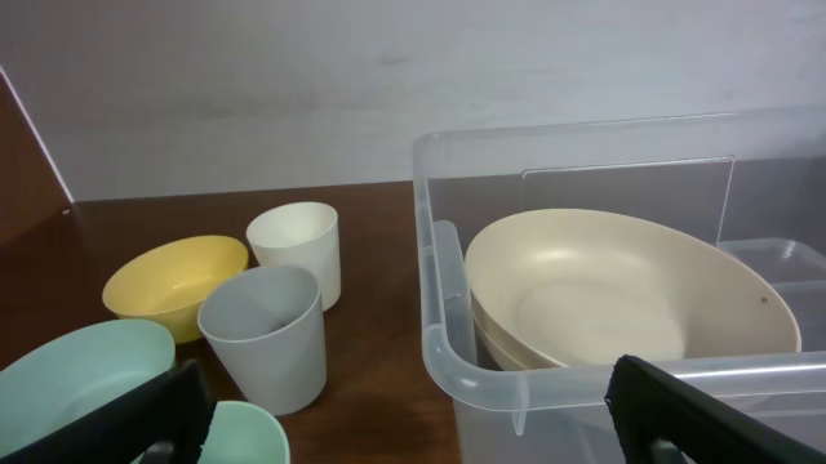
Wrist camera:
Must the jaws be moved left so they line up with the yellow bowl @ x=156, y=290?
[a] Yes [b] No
[a] Yes
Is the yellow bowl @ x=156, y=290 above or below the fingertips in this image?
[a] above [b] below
[a] above
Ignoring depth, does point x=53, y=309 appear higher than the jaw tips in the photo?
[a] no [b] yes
[b] yes
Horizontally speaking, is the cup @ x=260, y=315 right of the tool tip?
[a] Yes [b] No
[b] No
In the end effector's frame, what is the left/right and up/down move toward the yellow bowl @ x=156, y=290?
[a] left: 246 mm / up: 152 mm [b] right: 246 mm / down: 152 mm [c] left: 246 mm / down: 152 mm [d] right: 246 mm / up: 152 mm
[c] left: 246 mm / down: 152 mm
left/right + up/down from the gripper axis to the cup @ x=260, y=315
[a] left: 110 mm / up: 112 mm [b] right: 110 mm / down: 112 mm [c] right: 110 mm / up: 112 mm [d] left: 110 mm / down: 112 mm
[d] left: 110 mm / down: 112 mm
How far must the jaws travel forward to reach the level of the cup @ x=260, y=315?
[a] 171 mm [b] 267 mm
[a] 171 mm
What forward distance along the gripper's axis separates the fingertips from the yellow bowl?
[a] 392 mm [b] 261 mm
[b] 261 mm
